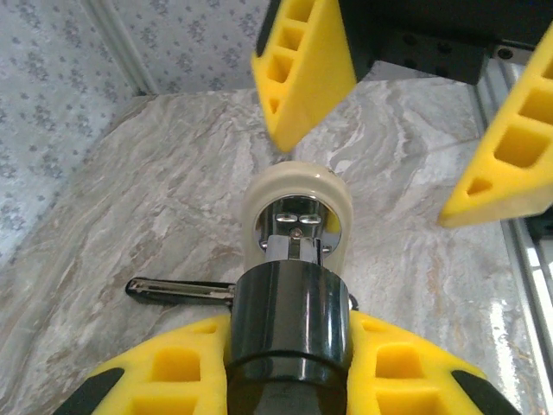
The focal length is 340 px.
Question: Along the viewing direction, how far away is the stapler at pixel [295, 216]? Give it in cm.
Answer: 9.9 centimeters

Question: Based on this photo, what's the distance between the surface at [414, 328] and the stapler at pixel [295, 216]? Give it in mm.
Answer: 324 millimeters

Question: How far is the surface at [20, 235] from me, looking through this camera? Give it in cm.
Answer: 56.2 centimeters

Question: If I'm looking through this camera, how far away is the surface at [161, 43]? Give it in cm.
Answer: 74.7 centimeters

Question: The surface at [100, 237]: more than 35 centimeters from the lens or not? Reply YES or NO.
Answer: YES

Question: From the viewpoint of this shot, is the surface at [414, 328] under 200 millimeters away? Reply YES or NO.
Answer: NO

